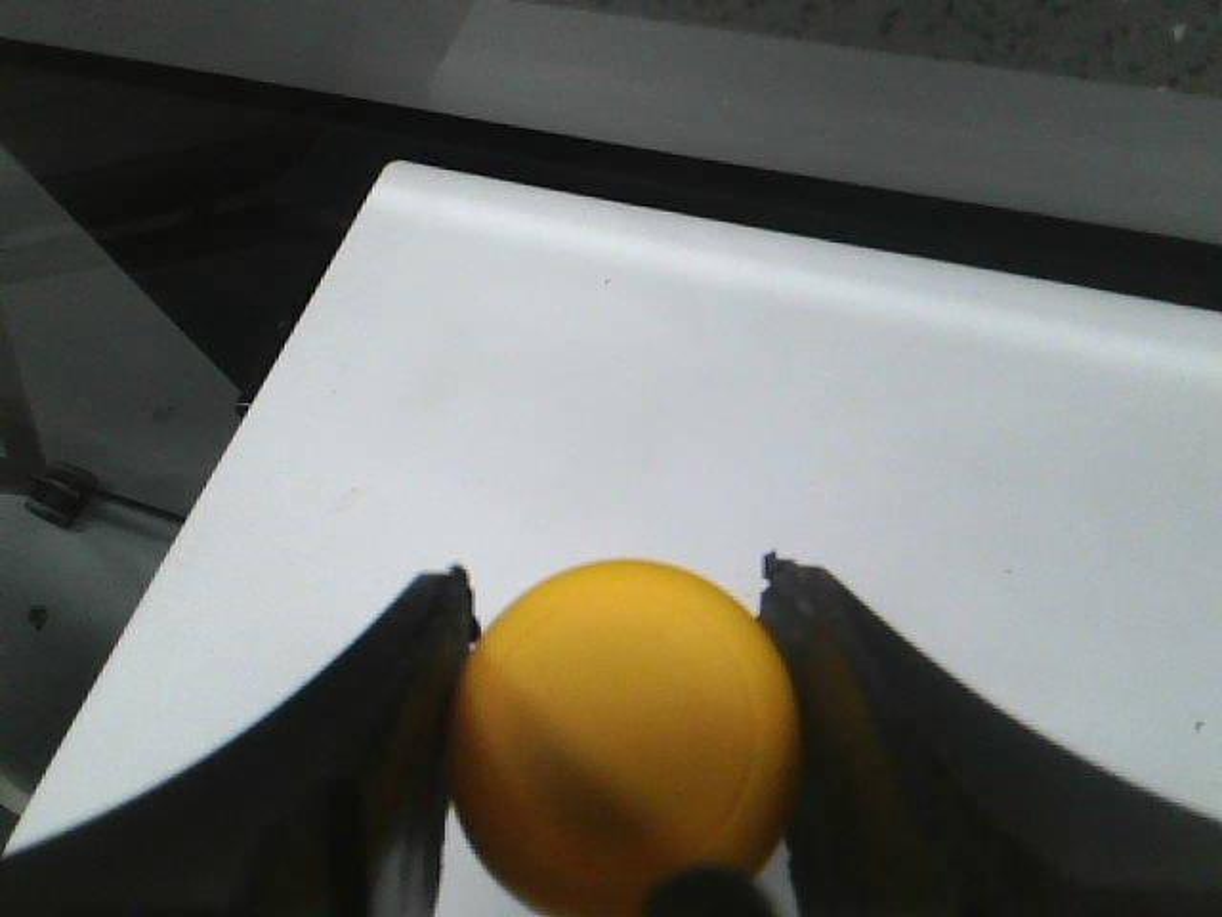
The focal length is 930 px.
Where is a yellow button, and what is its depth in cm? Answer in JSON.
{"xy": [625, 740], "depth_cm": 9.8}
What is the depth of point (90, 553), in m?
1.045
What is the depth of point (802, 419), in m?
0.197
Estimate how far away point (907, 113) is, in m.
0.184
